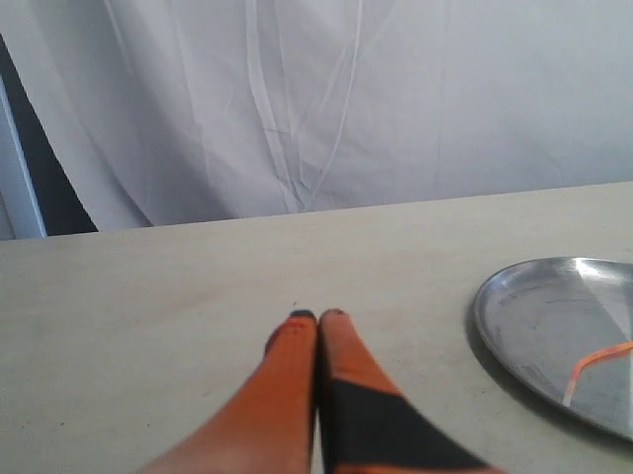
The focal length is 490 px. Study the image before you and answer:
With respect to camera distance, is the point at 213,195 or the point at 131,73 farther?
the point at 213,195

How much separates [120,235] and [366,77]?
41.7 centimetres

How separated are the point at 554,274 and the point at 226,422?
523mm

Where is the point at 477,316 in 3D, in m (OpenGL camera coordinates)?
(0.146, -0.092, -0.441)

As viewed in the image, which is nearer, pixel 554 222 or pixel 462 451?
pixel 462 451

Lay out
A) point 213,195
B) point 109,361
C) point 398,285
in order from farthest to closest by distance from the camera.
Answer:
point 213,195
point 398,285
point 109,361

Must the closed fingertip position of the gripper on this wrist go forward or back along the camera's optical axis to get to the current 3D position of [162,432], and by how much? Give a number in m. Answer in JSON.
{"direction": "forward", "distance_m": 0.230}

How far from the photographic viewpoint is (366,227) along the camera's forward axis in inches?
25.54

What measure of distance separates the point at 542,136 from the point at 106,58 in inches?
26.81

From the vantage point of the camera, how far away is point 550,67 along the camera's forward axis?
0.76 meters

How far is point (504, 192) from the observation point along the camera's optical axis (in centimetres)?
85.4

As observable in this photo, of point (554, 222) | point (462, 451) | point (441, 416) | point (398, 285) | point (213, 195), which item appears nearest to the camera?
point (462, 451)

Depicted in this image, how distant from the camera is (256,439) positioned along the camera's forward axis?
0.07 meters

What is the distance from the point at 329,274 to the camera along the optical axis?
54.1 cm

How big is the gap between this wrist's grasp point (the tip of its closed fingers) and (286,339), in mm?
23

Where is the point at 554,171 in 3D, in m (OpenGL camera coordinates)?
(0.413, 0.075, -0.848)

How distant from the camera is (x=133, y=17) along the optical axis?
0.64 m

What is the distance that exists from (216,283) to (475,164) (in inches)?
19.80

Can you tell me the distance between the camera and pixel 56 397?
0.38m

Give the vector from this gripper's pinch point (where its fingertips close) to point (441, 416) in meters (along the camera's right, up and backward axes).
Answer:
(0.089, -0.113, -0.232)

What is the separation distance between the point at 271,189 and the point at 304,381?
2.330ft

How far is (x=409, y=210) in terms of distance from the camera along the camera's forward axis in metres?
0.70

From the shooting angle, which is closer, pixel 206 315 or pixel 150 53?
pixel 206 315

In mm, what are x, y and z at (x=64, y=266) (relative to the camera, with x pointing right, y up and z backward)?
(-296, -61, -580)

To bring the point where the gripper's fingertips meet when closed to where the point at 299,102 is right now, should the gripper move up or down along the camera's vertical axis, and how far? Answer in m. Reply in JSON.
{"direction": "up", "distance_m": 0.201}

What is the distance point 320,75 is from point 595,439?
21.84 inches

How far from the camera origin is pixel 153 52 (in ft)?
2.17
